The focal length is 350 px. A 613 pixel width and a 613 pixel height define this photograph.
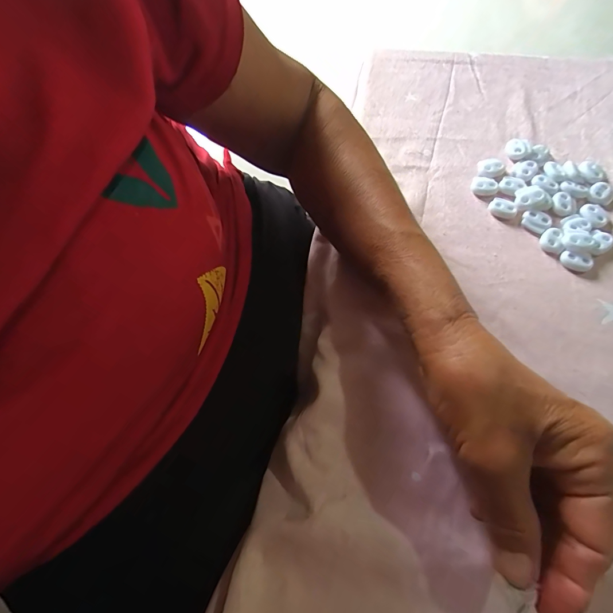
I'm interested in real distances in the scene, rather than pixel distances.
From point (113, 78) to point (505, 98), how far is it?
35.8 cm

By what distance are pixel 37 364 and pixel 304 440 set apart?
0.16 metres

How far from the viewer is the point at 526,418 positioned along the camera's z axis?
156 millimetres

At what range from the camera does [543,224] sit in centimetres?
28.3

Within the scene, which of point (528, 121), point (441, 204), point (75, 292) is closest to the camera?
point (75, 292)

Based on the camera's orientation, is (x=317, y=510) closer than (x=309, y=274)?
Yes

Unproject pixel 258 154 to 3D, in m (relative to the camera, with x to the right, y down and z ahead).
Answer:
(-0.038, -0.122, 0.278)

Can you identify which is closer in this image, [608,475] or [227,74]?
[608,475]

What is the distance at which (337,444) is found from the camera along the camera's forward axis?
22.8 cm

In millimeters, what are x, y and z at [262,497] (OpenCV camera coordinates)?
(-29, 126, 230)

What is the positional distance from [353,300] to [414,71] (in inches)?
10.66

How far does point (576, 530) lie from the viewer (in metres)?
0.16

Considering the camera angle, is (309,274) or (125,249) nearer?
(125,249)

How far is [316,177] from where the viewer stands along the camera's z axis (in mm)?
254

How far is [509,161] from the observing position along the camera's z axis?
31.2 cm

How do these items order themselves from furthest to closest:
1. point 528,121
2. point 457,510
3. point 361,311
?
point 528,121
point 361,311
point 457,510

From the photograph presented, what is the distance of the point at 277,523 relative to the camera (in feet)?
0.69

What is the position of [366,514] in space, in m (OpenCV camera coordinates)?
(0.036, 0.124, 0.209)

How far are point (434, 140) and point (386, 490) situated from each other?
0.983 feet

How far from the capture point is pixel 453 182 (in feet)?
1.01

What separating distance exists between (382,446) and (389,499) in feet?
0.10

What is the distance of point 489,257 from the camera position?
27.8 centimetres

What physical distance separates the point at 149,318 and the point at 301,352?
0.15 metres
